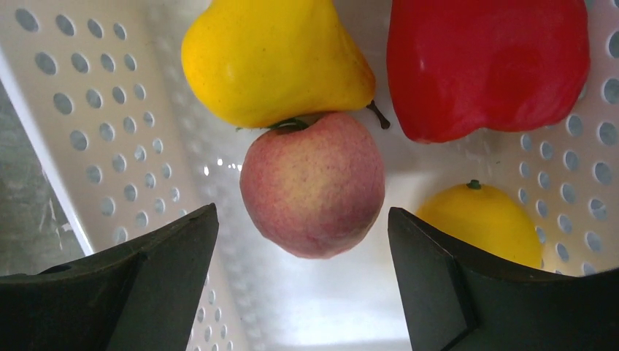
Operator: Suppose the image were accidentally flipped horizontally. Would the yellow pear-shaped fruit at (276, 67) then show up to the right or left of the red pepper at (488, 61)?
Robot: Right
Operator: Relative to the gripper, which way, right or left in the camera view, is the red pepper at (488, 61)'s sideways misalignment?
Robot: Right
